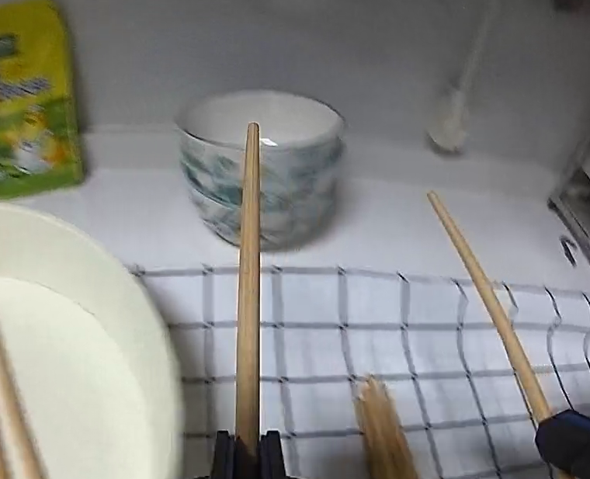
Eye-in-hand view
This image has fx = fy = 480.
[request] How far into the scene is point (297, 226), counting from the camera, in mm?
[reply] 347 millimetres
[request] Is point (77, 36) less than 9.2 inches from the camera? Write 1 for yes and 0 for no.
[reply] 0
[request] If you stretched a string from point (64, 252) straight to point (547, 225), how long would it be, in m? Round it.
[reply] 0.50 metres
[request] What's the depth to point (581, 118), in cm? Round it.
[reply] 48 centimetres
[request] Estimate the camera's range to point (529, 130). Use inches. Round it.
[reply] 19 inches
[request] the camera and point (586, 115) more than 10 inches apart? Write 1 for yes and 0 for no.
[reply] 1
